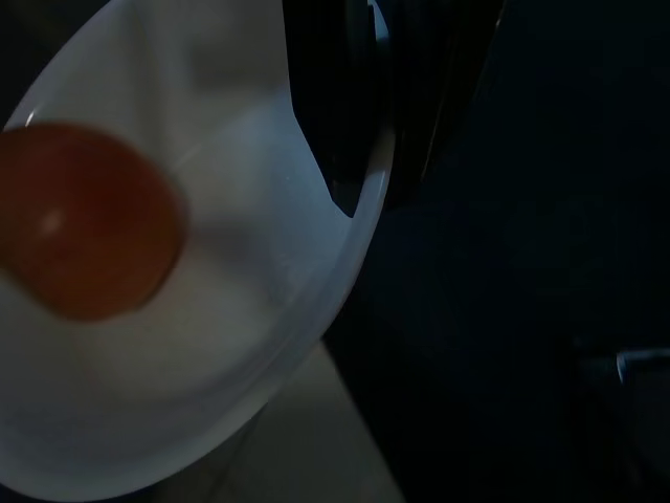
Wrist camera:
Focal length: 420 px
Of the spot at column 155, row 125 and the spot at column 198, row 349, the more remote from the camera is the spot at column 155, row 125.
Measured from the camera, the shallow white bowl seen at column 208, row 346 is 4.7 inches away.
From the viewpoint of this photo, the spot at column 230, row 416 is 3.1 inches away.
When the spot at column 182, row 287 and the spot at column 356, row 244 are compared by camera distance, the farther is the spot at column 182, row 287.
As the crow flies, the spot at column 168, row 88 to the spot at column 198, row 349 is 4.0 inches.
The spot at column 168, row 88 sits 6.2 inches from the camera.
